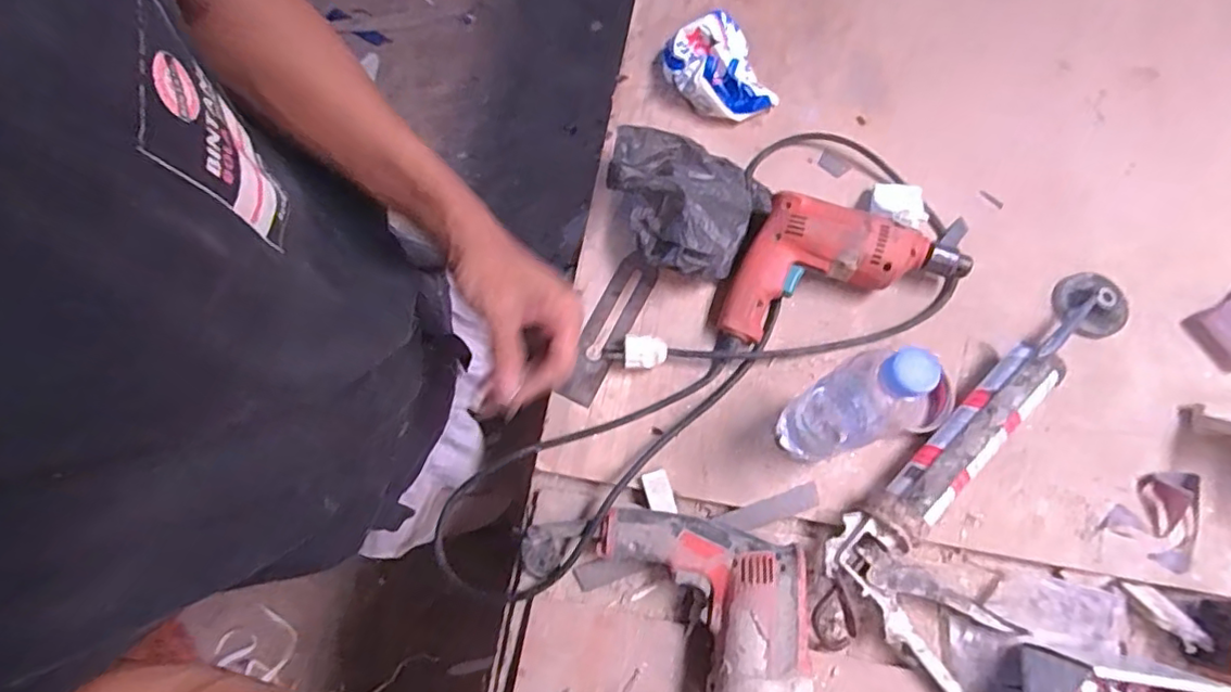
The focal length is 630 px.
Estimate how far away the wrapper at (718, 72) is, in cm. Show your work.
Edge pixels: (688, 22), (741, 121)
Actual span ≈ 13.4 cm
Apparent span = √((741 − 688)² + (121 − 22)²) = 112 px
Distance from the camera = focal length × actual span / apparent span = 630 × 13.4 / 112 = 75.4 cm
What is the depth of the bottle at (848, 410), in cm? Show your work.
Edge pixels: (774, 432), (942, 371)
Actual span ≈ 15.0 cm
Apparent span = √((942 − 774)² + (432 − 371)²) = 179 px
Distance from the camera = focal length × actual span / apparent span = 630 × 15.0 / 179 = 52.8 cm
